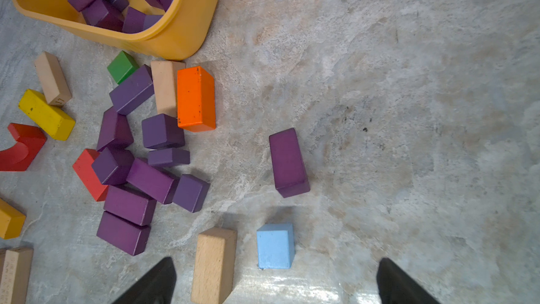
Which way should I jog the tool to line it up with the short tan bar at <215, 267>, left or right?
left
Quick sanity check: is the pale blue cube at <274, 247> closer than 56 mm to the end effector tips?
no
From the wrist camera view, how far is the lone purple bar at <288, 163> from the fingertips?
about 126 mm
remaining end effector advance to the short tan bar at <215, 267>?
about 75 mm
